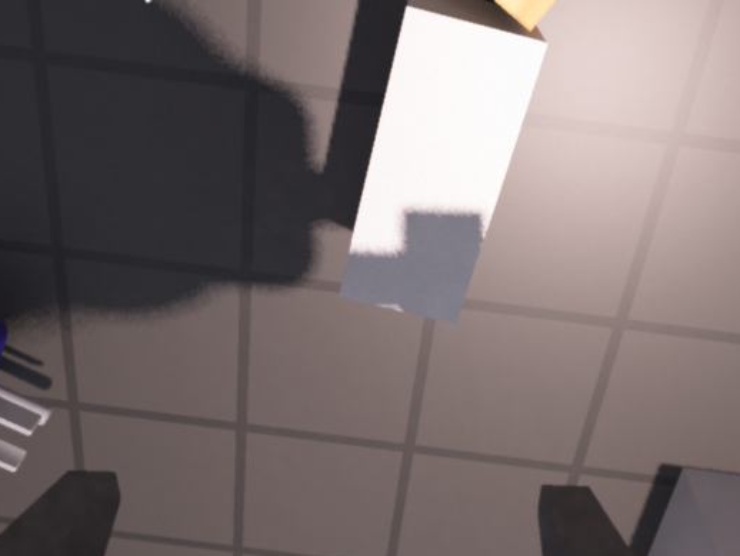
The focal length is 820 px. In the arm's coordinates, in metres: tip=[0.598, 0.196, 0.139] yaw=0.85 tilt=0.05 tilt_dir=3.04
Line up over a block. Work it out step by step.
Block: pixel (440, 155)
Going straight down, the gripper lands at: (367, 262)
Error right in the picture: about 0.015 m
Error up in the picture: about 0.037 m
Picture right, in the arm's axes = (cos(yaw), sin(yaw)) = (cos(0.85), sin(0.85)) = (0.660, 0.751)
Picture up, in the arm's axes = (-sin(yaw), cos(yaw)) = (-0.751, 0.660)
Move = error right * picture right + error up * picture up = 0.015 * (0.660, 0.751) + 0.037 * (-0.751, 0.660) = (-0.018, 0.036) m
Goal = tip + move = (0.598, 0.196) + (-0.018, 0.036) = (0.580, 0.232) m
Length of the move = sqrt((-0.018)^2 + 0.036^2) = 0.040 m
Lined up before the move (within 0.02 m)? 0.040 >= 0.02, so no
